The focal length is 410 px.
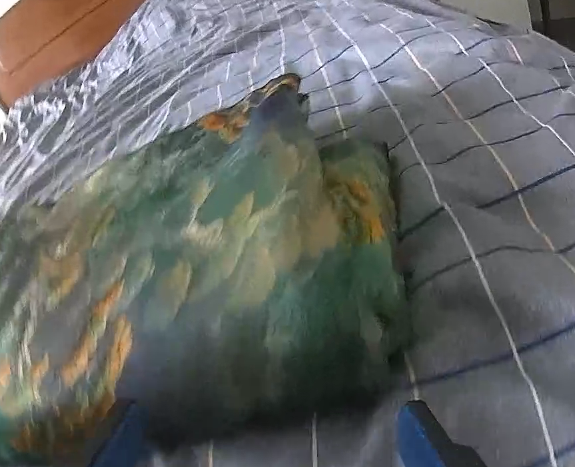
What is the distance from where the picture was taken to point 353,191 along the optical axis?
213 mm

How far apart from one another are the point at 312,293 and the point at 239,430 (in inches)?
3.06

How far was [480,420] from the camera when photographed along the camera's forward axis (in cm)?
13.6

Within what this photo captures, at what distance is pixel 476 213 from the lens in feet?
0.69

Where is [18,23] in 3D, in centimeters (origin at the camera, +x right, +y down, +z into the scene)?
(-125.0, -106.6, 145.7)

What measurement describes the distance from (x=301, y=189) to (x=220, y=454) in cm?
12.9

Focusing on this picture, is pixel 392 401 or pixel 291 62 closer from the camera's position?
pixel 392 401

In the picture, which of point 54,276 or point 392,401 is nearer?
point 392,401

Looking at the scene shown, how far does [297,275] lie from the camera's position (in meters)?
0.16

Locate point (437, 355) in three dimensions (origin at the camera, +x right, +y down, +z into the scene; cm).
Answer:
(6.7, 5.2, 16.5)

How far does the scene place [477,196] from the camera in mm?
221

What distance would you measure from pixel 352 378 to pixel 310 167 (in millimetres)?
107

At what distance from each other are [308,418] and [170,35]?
1.35m

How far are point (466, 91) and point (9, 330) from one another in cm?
38.6

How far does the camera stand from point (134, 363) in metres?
0.16

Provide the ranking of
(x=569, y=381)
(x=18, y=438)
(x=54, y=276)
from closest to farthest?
(x=569, y=381) < (x=18, y=438) < (x=54, y=276)

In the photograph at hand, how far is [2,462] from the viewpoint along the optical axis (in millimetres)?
173

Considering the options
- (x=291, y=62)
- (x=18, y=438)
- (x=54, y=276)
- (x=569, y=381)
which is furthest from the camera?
(x=291, y=62)

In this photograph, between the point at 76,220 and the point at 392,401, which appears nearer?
the point at 392,401

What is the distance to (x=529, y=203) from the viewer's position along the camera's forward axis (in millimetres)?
204

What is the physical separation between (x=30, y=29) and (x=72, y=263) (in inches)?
76.45

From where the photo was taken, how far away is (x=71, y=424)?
0.514 feet

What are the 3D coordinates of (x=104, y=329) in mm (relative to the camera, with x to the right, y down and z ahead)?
(-85, 43, 173)
